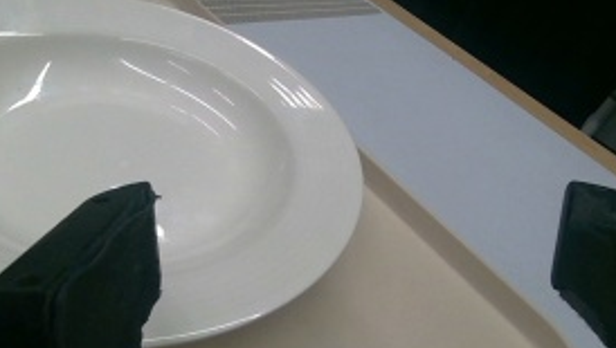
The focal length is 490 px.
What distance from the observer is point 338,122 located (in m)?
0.245

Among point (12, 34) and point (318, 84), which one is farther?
point (318, 84)

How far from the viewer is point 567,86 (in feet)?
5.239

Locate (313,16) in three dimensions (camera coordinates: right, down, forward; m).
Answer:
(0.005, -0.141, 0.439)

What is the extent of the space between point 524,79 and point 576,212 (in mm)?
1740

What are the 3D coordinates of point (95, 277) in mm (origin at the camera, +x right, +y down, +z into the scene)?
(-30, 15, 69)

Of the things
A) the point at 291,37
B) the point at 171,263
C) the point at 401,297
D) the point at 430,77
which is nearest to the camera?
the point at 171,263

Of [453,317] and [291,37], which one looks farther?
[291,37]

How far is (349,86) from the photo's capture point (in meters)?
0.363

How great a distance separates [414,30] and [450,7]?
115.0cm

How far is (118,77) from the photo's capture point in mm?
262

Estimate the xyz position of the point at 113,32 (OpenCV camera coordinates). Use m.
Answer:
(-0.101, -0.074, 0.255)

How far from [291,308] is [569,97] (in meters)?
1.690

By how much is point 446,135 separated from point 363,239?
0.488 feet

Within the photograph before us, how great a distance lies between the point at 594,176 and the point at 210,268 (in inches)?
13.73

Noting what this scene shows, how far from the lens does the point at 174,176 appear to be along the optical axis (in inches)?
9.08

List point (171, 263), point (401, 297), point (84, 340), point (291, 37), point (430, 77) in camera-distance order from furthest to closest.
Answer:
point (430, 77), point (291, 37), point (401, 297), point (171, 263), point (84, 340)

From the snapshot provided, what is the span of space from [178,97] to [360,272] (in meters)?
0.136

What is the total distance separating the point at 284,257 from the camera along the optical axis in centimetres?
17.4

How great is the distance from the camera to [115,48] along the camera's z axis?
0.256 metres

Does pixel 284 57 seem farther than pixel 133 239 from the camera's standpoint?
Yes

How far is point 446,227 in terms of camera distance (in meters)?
0.251

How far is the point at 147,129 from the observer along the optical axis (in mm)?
248
